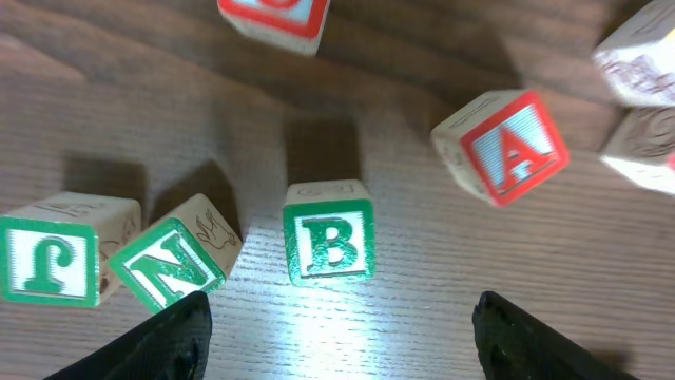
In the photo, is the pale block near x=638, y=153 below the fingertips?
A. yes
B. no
B
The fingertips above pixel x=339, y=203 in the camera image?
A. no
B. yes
A
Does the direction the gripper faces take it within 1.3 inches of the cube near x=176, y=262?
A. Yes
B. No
B
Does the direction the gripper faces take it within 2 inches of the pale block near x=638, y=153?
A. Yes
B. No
B
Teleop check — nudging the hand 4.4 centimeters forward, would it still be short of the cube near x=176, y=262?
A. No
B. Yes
A
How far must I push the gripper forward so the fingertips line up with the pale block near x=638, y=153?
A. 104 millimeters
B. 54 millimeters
B
